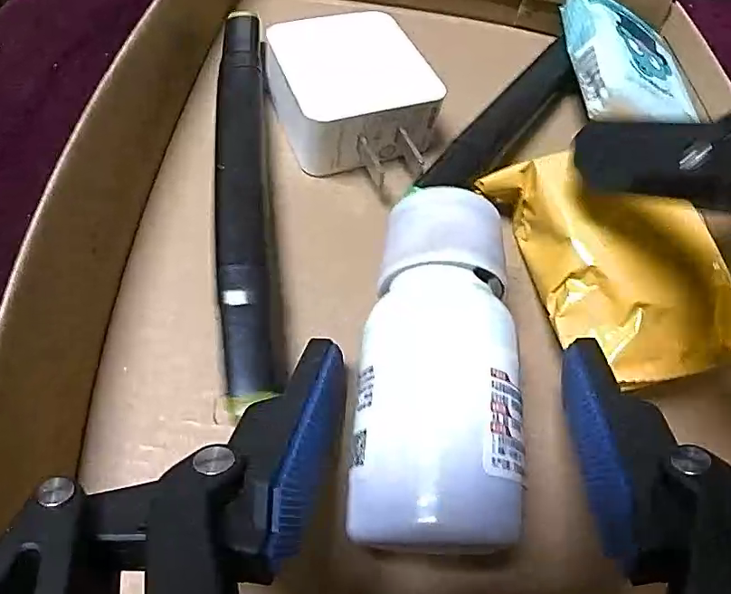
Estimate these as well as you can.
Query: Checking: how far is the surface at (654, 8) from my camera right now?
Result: Looks like 19cm.
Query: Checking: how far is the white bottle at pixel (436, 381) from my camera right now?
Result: Looks like 10cm.
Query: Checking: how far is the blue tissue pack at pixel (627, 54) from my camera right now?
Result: Looks like 16cm.
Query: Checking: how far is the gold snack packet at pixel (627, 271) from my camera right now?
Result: Looks like 12cm.
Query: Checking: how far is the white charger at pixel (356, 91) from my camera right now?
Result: Looks like 14cm.
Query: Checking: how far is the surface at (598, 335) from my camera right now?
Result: Looks like 12cm.
